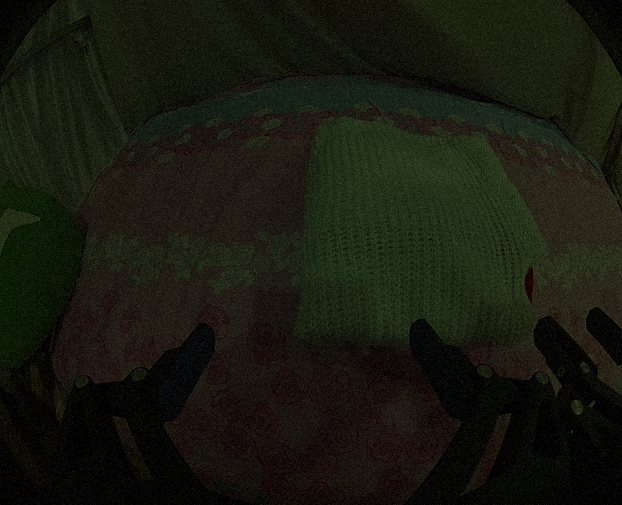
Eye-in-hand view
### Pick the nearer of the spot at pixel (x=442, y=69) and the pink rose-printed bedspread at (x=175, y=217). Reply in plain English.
The pink rose-printed bedspread at (x=175, y=217) is in front.

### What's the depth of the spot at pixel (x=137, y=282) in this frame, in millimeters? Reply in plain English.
About 248 millimetres.

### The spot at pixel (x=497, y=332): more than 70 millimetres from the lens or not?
Yes.

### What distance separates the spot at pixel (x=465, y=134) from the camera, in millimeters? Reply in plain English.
Close to 324 millimetres.

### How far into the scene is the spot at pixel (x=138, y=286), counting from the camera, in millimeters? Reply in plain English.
Its depth is about 246 millimetres.

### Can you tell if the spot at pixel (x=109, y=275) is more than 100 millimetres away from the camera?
Yes.

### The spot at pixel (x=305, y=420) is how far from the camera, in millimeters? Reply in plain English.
Roughly 163 millimetres.

